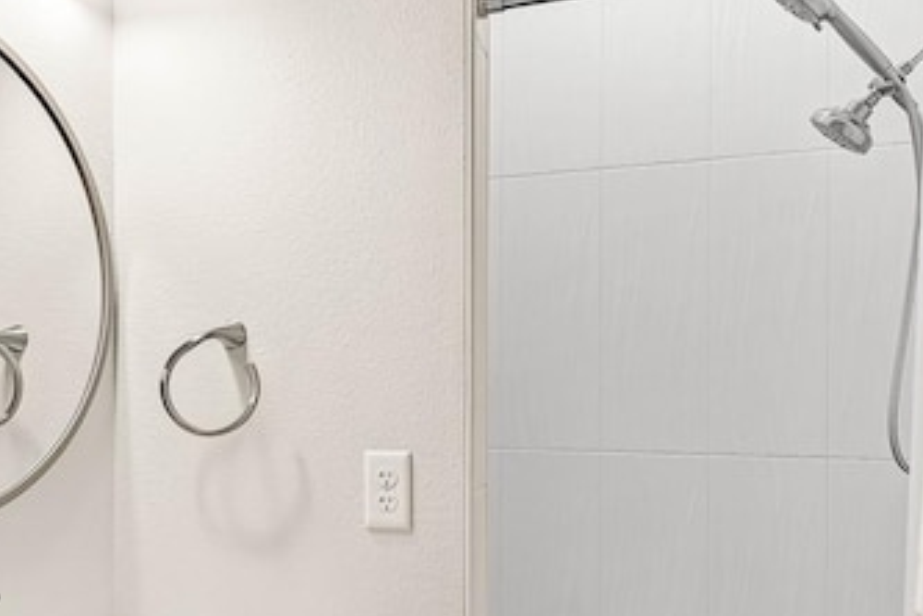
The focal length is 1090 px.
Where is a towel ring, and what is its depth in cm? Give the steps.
Position in the image: (236, 353)
Edges: (187, 431), (242, 326)
Size in pixels = √((242 - 187)² + (431 - 326)²) = 119 px
Real size ≈ 17.8 cm
Distance = focal length × real size / size in pixels = 1090 × 17.8 / 119 = 163.0 cm
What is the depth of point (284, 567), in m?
1.650
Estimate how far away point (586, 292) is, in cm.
214.9
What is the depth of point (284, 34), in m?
1.638
